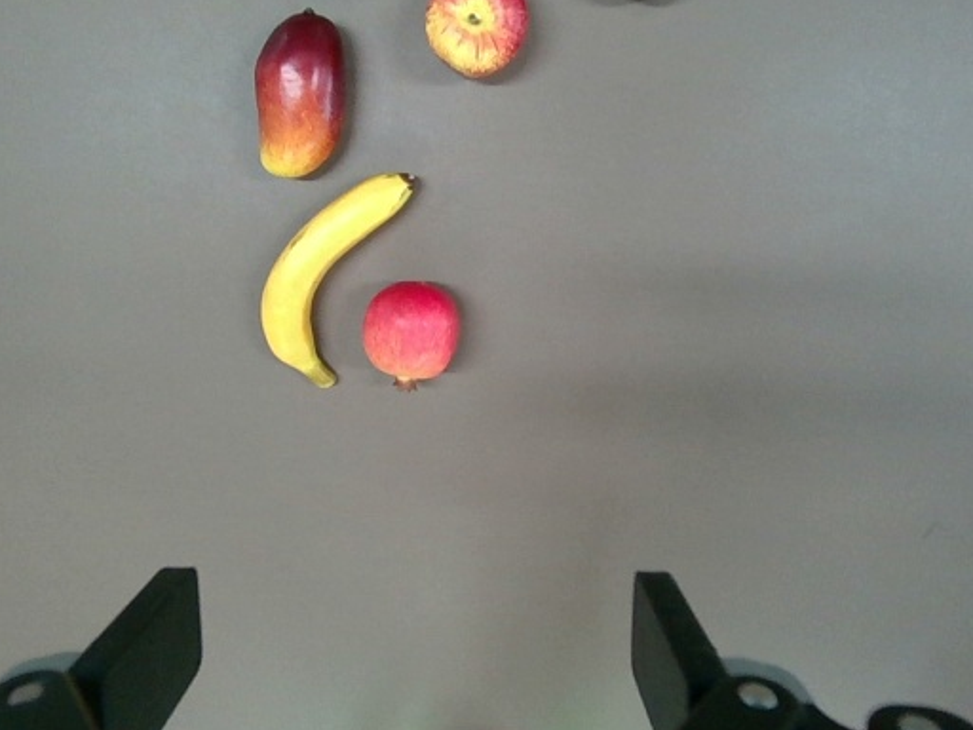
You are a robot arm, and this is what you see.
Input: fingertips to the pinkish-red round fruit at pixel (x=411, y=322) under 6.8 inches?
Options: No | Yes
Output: No
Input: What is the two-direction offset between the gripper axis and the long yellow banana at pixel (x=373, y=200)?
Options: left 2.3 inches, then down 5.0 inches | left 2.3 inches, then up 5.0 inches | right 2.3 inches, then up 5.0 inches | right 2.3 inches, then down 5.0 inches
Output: left 2.3 inches, then up 5.0 inches
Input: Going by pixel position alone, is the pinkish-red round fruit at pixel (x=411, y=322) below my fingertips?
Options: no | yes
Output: no
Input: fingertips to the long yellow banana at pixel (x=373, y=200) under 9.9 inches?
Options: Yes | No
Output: No
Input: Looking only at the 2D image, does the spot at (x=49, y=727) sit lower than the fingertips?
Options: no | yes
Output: yes
